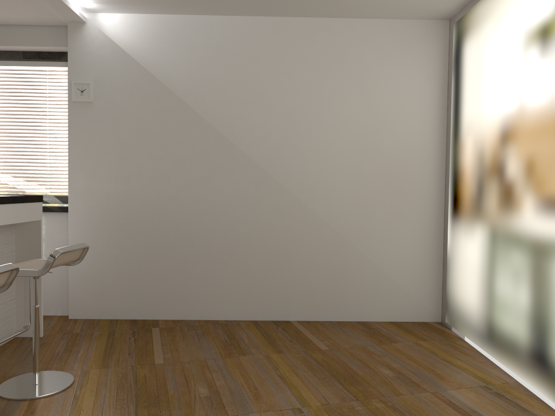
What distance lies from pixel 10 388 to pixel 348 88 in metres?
3.44

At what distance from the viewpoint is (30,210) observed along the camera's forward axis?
3.63 metres

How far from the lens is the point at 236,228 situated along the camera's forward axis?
4375 millimetres

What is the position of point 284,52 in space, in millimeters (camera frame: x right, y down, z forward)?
(61, -1395, 4319)

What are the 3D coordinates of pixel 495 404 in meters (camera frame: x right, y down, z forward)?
(1.24, 1.12, 2.74)

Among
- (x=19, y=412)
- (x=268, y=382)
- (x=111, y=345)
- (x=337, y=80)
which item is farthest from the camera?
(x=337, y=80)

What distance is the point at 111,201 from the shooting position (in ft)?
14.3

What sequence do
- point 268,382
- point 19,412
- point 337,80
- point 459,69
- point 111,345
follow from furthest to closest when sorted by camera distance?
point 337,80 > point 459,69 > point 111,345 > point 268,382 > point 19,412

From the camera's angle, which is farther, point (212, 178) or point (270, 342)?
point (212, 178)

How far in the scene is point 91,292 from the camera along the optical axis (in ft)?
14.3

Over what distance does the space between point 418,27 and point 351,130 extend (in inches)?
43.2

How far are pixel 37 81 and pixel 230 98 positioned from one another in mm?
1893

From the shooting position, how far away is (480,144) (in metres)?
3.62

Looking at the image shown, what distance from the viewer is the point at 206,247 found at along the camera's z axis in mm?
4376

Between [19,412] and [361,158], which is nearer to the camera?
[19,412]

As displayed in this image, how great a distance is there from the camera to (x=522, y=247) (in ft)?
9.86

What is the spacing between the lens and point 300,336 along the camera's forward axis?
155 inches

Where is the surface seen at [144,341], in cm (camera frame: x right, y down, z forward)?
(-104, 105, 376)

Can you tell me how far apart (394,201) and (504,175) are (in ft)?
4.07

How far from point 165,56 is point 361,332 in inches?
117

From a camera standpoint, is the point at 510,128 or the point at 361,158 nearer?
the point at 510,128

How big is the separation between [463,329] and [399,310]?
0.67 m

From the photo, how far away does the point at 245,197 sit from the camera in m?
4.36
